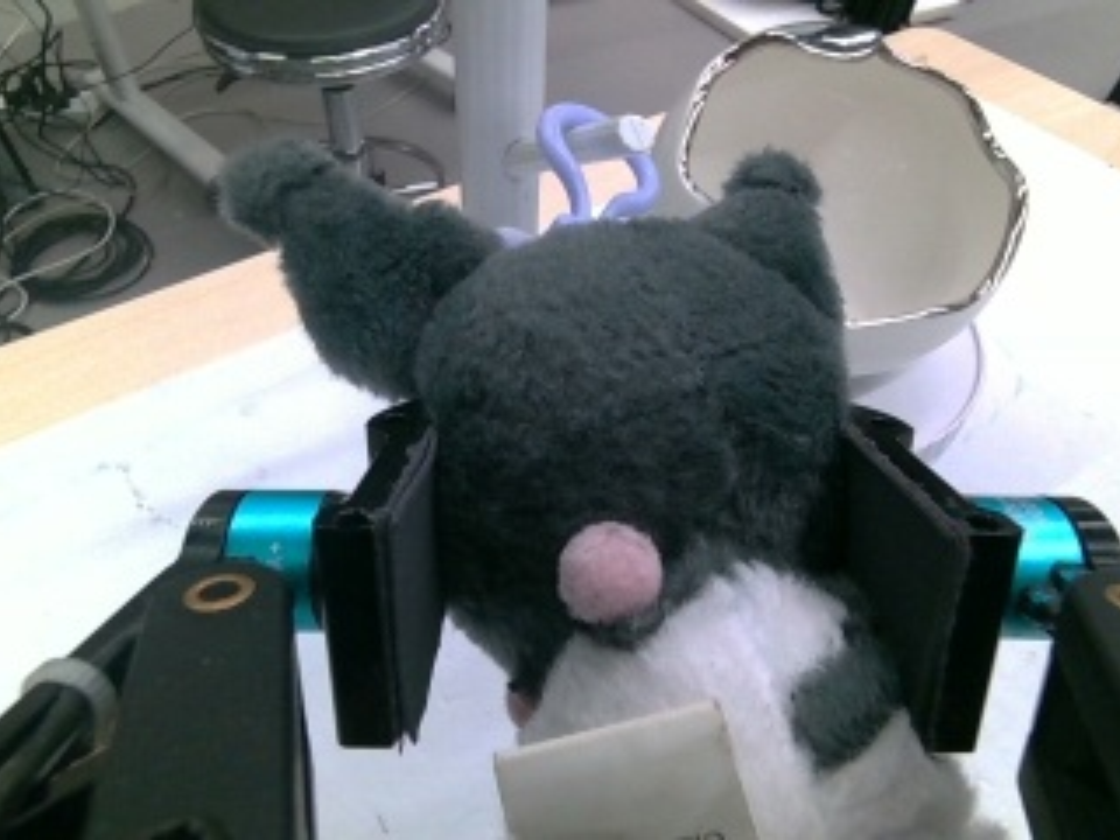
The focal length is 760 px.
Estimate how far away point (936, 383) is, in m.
0.31
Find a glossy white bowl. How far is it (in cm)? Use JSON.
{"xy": [810, 92], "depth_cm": 29.4}
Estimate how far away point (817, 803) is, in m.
0.07
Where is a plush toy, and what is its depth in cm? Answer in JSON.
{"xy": [614, 355], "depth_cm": 8.2}
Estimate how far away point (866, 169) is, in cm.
31.3
